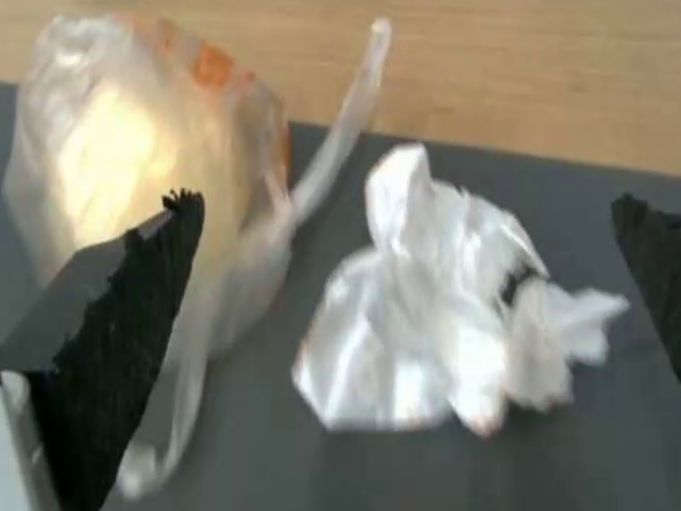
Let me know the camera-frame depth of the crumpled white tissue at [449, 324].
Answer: Roughly 0.152 m.
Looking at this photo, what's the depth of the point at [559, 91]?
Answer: Roughly 0.272 m.
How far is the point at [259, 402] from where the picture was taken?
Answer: Roughly 0.169 m.
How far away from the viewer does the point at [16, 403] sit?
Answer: Roughly 0.068 m.
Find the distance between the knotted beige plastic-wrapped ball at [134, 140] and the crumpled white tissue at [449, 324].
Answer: Roughly 0.105 m.
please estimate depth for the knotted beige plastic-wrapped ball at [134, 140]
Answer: Roughly 0.153 m.
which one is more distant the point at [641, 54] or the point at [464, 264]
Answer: The point at [641, 54].
